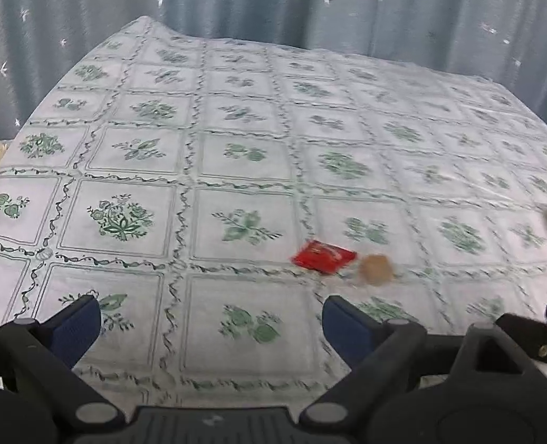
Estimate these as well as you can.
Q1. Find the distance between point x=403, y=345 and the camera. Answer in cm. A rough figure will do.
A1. 9

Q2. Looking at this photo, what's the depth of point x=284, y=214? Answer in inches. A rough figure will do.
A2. 13

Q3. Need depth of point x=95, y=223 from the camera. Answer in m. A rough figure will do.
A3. 0.29

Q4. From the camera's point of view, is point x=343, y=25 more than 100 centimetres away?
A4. no

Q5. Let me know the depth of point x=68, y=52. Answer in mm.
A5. 633

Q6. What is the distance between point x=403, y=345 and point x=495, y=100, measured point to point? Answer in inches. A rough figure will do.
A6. 28

